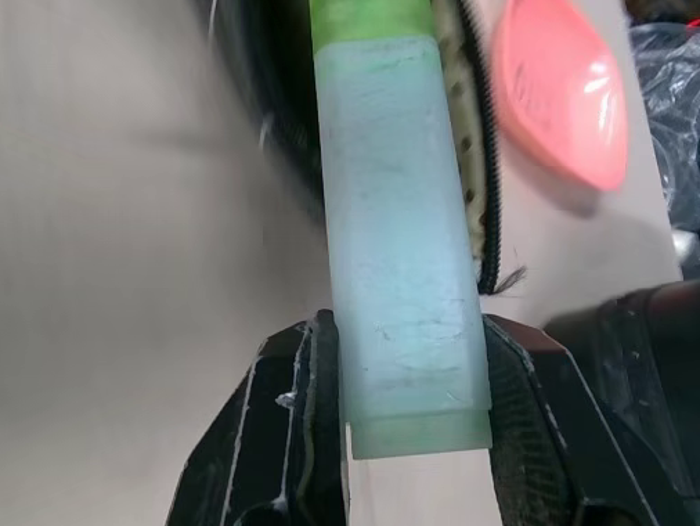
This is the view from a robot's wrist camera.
(1) What's the camera's distance to the highlighter at 396,208 (mm)? Leave out the unit.
Solution: 93
(2) What's the camera's distance to pixel 663,447 (mm)? Leave out the unit.
Solution: 242
(3) What's the camera's distance to pixel 577,86 (mm)? Leave out the unit.
Solution: 413
(4) What's the camera's distance to pixel 465,332 (mm)? Leave out the unit.
Solution: 86
(5) What's the camera's distance to pixel 465,327 (mm)? Leave out the unit.
Solution: 86
(6) What's the camera's distance to pixel 573,24 (mm)? Leave out the unit.
Solution: 415
(7) Estimate the true distance between pixel 663,447 and the highlighter at 396,208. (in mm) Leave out the unit.
Solution: 219
